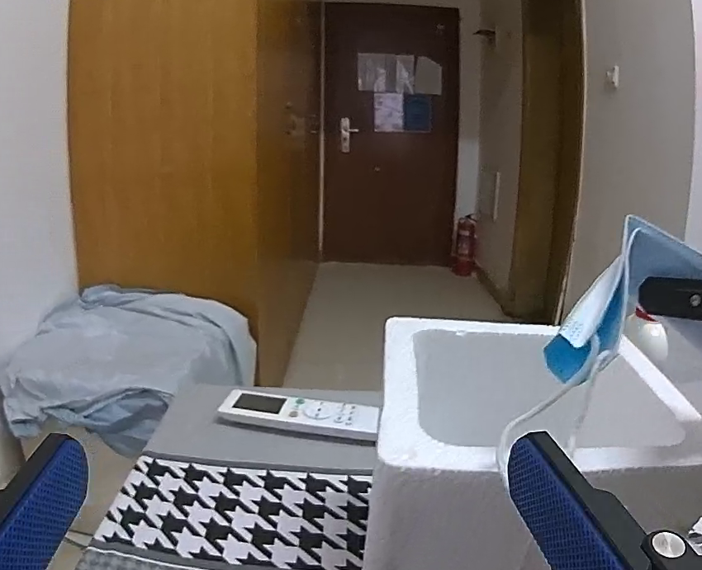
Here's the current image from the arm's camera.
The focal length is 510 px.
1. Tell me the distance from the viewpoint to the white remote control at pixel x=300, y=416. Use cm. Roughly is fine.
49cm
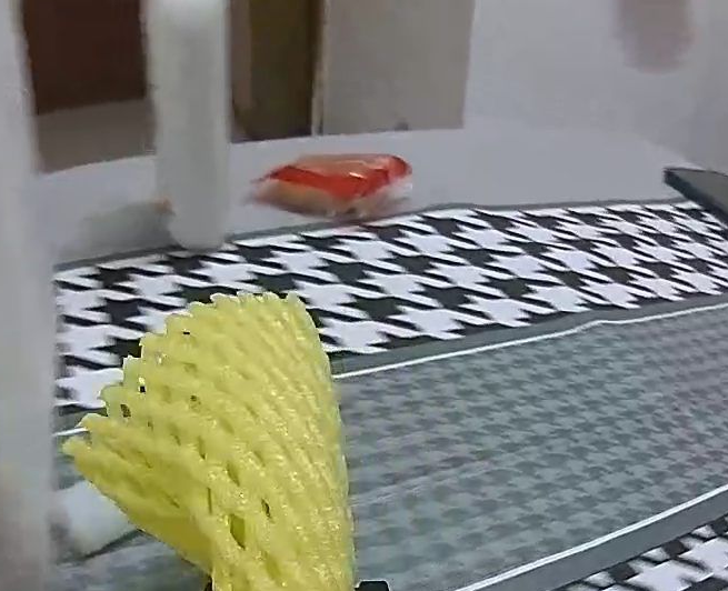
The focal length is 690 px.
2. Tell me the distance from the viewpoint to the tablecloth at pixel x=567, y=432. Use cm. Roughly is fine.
24cm
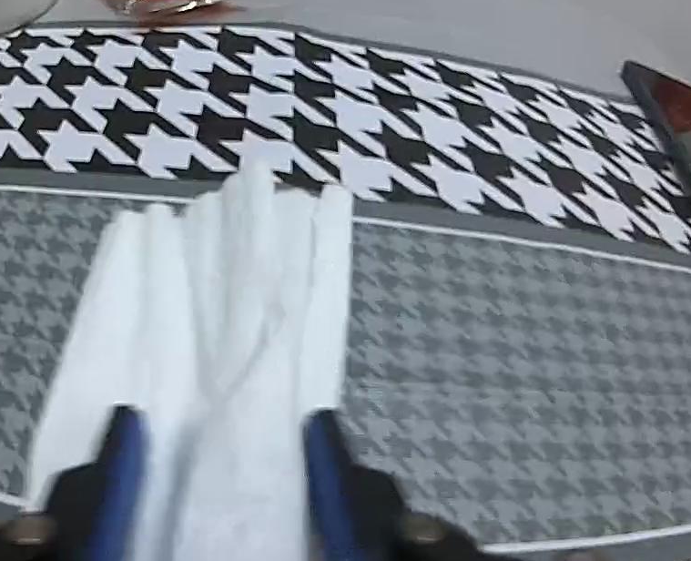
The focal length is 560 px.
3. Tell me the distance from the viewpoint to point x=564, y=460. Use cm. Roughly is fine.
14cm
